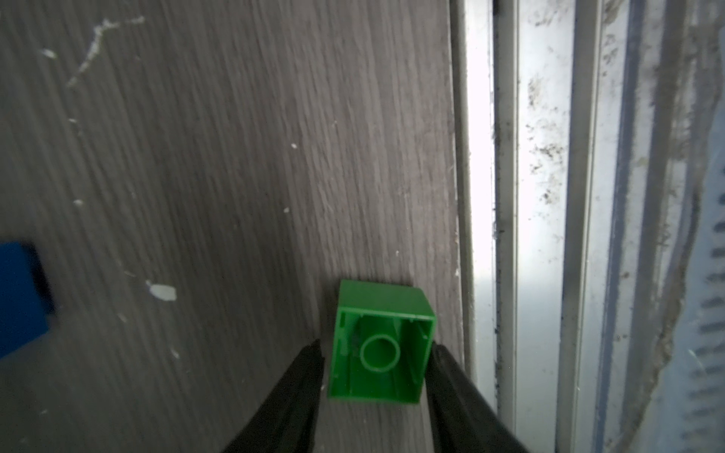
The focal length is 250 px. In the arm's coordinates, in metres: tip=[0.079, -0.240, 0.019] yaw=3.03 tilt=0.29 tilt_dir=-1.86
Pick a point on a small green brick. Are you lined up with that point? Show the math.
Small green brick: at (401, 315)
Where the gripper would land: (369, 361)
Offset right in the image ≈ 0.010 m
Offset up in the image ≈ 0.024 m
Image right, in the arm's axes = (cos(yaw), sin(yaw)) = (cos(3.03), sin(3.03)) = (-0.994, 0.111)
Image up, in the arm's axes = (-sin(yaw), cos(yaw)) = (-0.111, -0.994)
Move = offset right · image right + offset up · image up = 0.010 · (-0.994, 0.111) + 0.024 · (-0.111, -0.994) = (-0.013, -0.023) m
Target = tip + move = (0.079, -0.240) + (-0.013, -0.023) = (0.066, -0.263) m
Distance to move = √((-0.013)² + (-0.023)²) = 0.026 m
Lined up (within 0.02 m)? 0.026 ≥ 0.02, so no
